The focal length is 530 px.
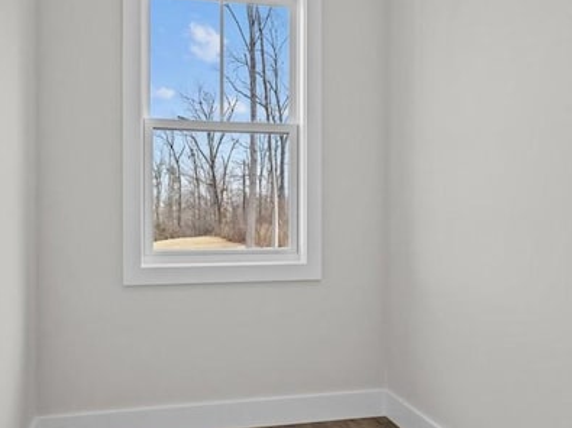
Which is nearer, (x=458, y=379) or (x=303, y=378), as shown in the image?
(x=458, y=379)

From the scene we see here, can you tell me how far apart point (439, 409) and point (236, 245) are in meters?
1.20

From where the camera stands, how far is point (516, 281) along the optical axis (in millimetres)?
2004

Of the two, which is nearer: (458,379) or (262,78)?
(458,379)

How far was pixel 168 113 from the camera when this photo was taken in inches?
103

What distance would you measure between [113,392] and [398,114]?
6.40ft

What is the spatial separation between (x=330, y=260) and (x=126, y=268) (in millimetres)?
1036

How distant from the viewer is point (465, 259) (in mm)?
2278

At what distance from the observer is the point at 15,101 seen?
190 cm

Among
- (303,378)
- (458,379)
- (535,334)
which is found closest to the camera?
(535,334)

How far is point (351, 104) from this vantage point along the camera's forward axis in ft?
9.22

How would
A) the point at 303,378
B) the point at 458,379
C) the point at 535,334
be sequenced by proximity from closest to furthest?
the point at 535,334
the point at 458,379
the point at 303,378

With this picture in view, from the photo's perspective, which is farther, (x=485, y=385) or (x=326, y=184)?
(x=326, y=184)

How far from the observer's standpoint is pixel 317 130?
108 inches

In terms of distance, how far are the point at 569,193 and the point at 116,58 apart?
192 cm

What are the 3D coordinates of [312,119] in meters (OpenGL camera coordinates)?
(0.13, 0.48, -2.74)

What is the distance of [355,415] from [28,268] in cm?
178

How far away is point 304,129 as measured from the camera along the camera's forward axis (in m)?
2.74

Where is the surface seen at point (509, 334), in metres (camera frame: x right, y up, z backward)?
(0.80, -0.44, -2.03)

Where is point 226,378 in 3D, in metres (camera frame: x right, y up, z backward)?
(-0.30, -0.81, -2.60)

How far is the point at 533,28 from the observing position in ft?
6.33

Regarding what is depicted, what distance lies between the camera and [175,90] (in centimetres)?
263

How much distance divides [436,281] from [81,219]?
64.6 inches
